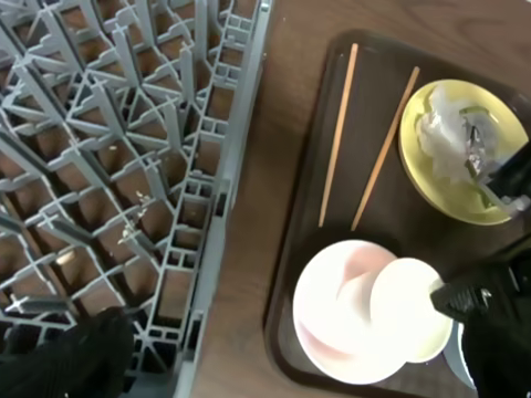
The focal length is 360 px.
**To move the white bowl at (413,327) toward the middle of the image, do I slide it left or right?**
left

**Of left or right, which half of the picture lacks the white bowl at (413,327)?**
left

